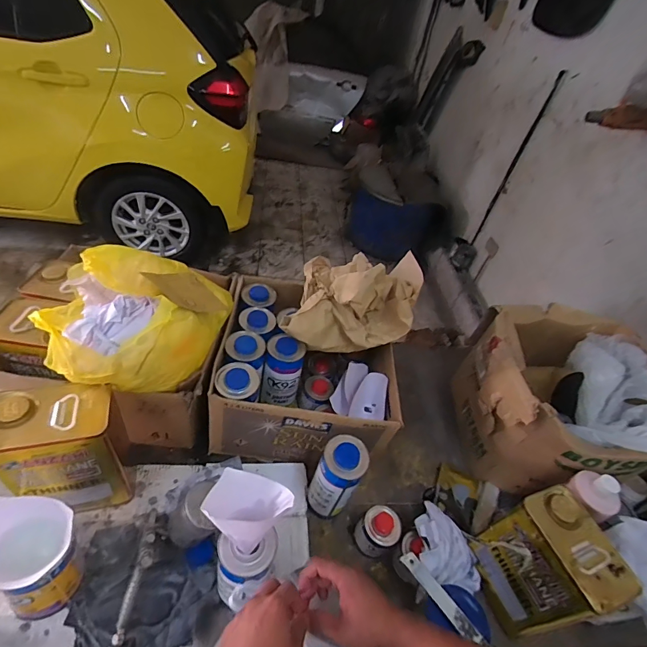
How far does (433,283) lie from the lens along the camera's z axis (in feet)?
8.542

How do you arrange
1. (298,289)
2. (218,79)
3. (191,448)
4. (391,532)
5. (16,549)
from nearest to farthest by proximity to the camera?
(16,549) → (391,532) → (191,448) → (298,289) → (218,79)

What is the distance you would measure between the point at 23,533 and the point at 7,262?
2020mm

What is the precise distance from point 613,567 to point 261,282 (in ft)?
2.768

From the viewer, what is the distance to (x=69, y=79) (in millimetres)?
1629

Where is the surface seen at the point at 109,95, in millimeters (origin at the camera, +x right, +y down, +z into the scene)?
(-949, -1009, 1693)

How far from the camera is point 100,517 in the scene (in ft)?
2.307

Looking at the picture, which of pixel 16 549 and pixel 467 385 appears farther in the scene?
pixel 467 385

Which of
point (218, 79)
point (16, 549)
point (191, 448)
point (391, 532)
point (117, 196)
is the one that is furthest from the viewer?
point (117, 196)

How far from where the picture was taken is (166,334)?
62.5 cm

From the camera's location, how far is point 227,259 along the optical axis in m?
2.385

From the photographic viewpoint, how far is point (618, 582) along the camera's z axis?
57.2 cm

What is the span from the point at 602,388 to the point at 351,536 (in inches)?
24.43

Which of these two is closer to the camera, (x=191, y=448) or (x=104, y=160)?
(x=191, y=448)

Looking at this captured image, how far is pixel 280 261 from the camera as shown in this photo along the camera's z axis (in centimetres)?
266.7

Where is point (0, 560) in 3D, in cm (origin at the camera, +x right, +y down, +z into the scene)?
(-44.4, 32.6, 52.6)

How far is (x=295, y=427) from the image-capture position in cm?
74.7

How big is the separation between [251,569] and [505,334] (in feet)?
2.375

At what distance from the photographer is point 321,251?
106.67 inches

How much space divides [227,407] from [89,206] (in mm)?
1809

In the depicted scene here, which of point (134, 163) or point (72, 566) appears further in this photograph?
point (134, 163)

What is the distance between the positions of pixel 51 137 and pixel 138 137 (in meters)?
0.388

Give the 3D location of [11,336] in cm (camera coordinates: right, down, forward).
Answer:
(-54.8, 2.4, 67.1)
